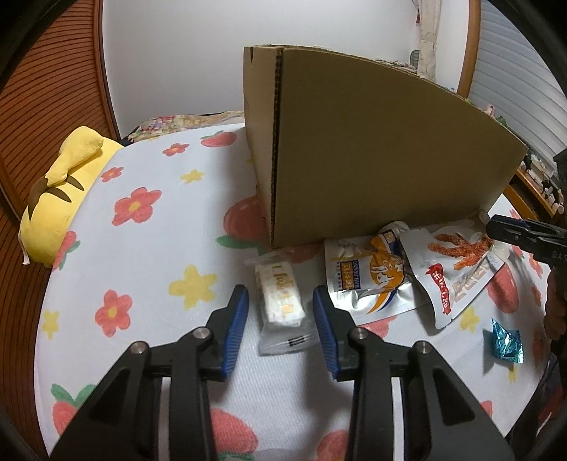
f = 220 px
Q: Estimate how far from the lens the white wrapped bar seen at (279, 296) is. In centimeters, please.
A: 11.3
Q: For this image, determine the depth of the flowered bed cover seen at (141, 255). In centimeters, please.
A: 14.0
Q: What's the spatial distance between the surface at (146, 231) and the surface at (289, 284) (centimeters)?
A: 12.5
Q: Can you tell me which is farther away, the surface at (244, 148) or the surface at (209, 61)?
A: surface at (209, 61)
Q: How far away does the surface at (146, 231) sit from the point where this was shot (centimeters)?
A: 15.5
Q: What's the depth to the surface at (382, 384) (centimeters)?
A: 4.8
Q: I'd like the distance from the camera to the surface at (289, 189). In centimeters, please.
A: 11.1
